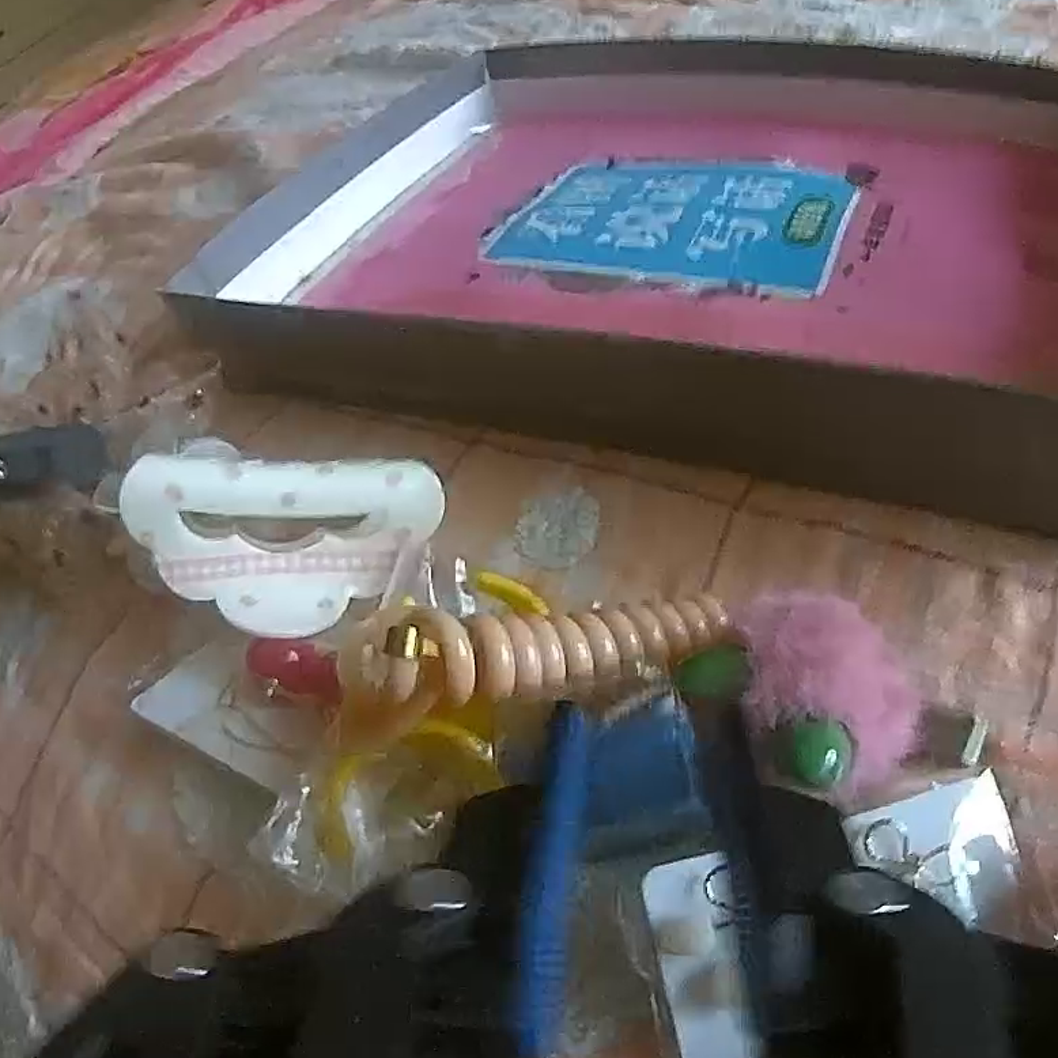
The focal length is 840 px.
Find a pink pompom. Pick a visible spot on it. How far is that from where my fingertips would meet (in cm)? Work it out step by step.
Where the fingertips would meet: at (652, 754), depth ≈ 12.9 cm
Pink pompom: at (822, 660), depth ≈ 14.0 cm
Ahead = object depth − fingertip depth = 14.0 − 12.9 = 1.1 cm
Right of the fingertips ≈ 2.9 cm
Down from the fingertips ≈ -1.3 cm
Total distance = √(ahead² + right² + down²) = √(1.1² + 2.9² + (-1.3)²) = 3.4 cm
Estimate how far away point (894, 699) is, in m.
0.141
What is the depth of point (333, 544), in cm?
18.3
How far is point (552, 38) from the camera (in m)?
0.467
